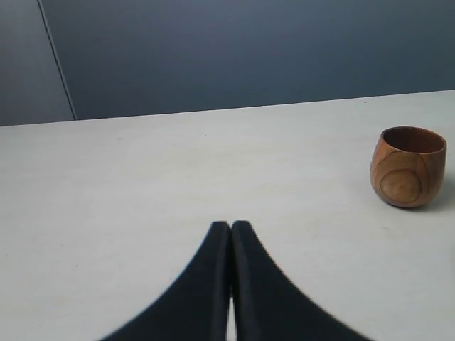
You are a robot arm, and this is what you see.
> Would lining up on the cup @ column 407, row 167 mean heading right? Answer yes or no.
Yes
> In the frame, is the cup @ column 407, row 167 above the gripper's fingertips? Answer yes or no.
Yes
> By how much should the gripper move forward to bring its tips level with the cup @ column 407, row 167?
~24.0 cm
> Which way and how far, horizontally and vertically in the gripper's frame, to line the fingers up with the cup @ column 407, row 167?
Right: 18.7 cm and down: 7.0 cm
